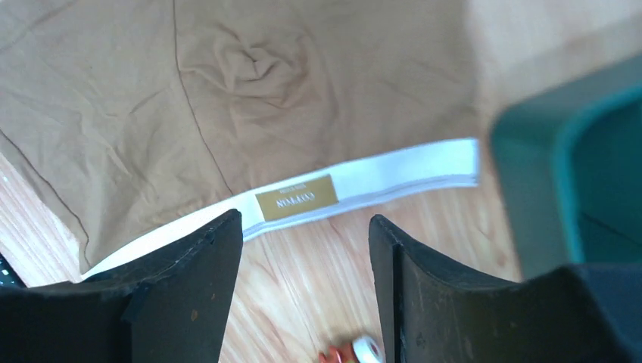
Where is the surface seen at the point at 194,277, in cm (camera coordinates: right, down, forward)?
(-3.4, 2.7, 9.0)

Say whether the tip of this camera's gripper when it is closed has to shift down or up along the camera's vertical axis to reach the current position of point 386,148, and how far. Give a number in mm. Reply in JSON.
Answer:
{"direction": "up", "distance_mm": 39}

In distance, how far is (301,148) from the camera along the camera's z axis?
0.722 feet

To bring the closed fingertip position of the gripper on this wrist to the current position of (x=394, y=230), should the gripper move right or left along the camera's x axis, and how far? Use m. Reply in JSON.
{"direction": "right", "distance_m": 0.033}

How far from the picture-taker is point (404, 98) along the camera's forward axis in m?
0.212

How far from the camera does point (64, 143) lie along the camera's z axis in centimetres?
21.6

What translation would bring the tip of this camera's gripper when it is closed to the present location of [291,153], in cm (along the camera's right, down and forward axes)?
(-1.2, -3.6, 7.2)

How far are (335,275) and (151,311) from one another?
0.654ft

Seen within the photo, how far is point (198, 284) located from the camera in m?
0.093

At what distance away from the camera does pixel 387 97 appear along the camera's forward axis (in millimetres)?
211

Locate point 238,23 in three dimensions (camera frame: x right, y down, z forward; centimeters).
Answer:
(-4.8, -9.4, 19.4)

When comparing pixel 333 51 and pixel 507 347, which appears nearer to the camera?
pixel 507 347

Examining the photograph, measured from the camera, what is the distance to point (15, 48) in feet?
0.646

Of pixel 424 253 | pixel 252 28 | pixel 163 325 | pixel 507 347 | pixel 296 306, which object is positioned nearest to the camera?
pixel 507 347

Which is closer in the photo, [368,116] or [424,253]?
[424,253]

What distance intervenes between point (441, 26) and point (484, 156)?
0.304 feet

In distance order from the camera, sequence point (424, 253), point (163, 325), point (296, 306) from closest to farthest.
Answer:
point (163, 325) < point (424, 253) < point (296, 306)

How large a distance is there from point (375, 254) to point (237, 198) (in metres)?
0.133

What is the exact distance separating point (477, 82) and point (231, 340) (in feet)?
0.900

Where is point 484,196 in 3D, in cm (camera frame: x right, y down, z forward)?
(12.1, 1.2, 23.5)

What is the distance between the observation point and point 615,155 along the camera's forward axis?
0.712 ft

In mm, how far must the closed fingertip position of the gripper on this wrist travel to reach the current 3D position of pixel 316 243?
100

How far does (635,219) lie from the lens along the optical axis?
217 mm

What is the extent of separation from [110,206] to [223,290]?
162mm

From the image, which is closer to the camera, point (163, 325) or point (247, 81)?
point (163, 325)

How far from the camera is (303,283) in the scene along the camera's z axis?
10.10 inches

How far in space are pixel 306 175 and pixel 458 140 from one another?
4.19 inches
